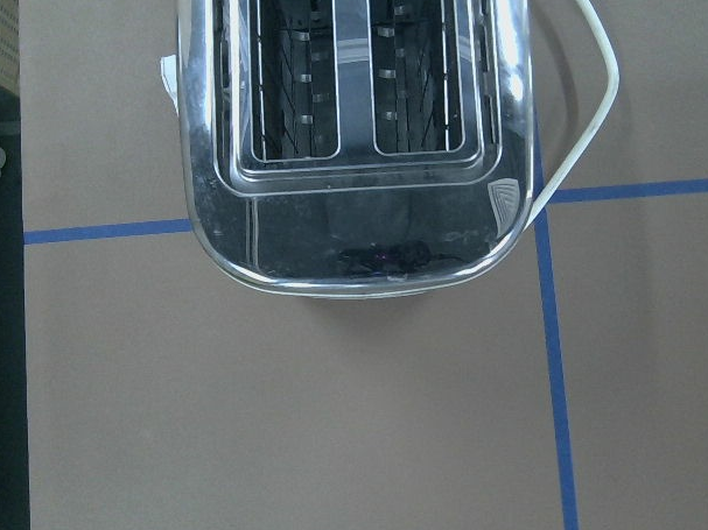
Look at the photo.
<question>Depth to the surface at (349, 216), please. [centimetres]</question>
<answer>Roughly 23 centimetres.</answer>
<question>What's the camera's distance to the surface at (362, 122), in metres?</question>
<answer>Looks like 0.23 metres.</answer>
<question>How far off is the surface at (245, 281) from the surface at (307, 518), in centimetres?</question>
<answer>That's roughly 25 centimetres.</answer>
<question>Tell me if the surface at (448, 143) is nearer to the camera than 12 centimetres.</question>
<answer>nope</answer>
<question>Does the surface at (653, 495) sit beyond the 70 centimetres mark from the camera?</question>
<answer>nope</answer>
